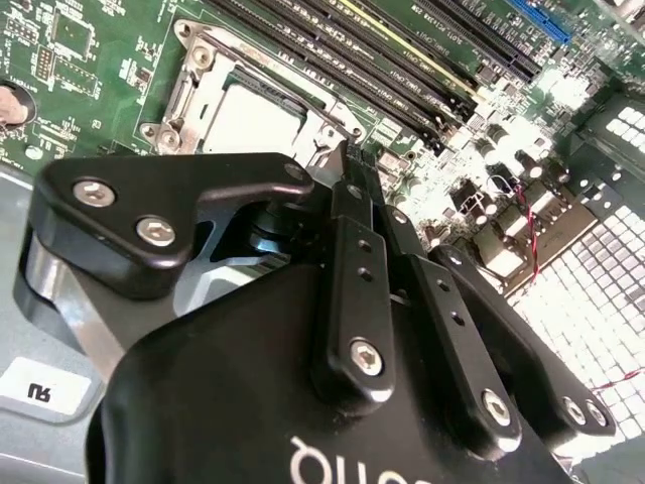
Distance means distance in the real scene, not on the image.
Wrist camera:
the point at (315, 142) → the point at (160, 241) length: 15 cm
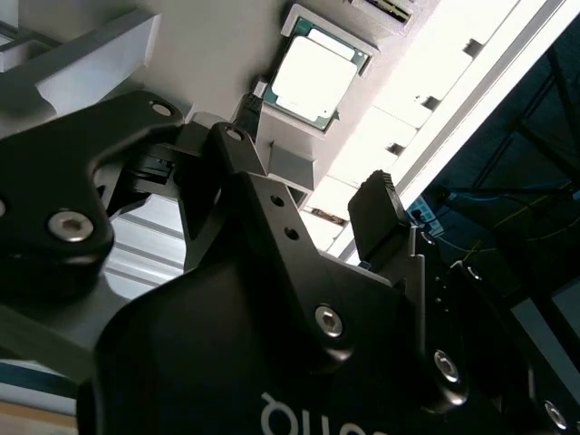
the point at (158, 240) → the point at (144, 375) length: 30 cm
